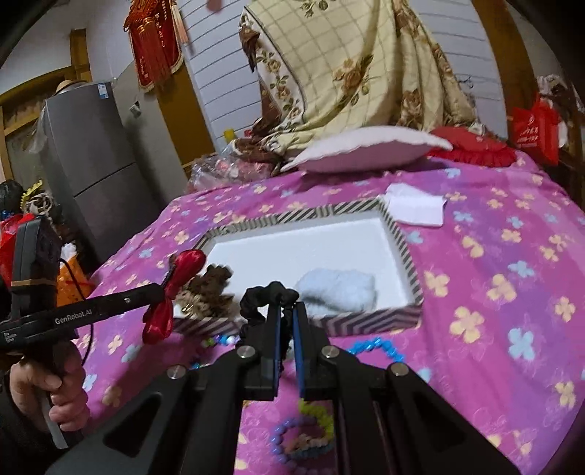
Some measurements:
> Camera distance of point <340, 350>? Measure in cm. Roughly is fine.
Close to 8 cm.
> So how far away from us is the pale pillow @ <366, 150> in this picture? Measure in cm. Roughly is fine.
I'd estimate 46 cm.
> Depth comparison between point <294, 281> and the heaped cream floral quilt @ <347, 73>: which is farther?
The heaped cream floral quilt @ <347, 73>, it's more distant.
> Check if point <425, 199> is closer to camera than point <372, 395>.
No.
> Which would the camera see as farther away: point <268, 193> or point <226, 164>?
Point <226, 164>, it's more distant.
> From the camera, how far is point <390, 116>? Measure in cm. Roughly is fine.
That's 74 cm.
